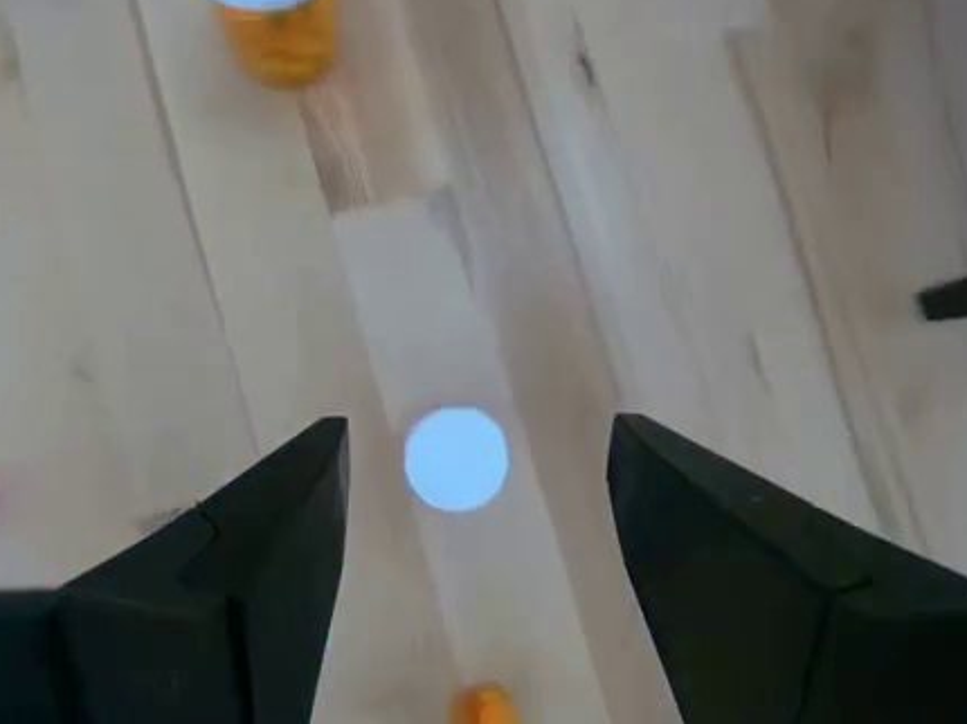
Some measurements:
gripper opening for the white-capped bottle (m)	0.027
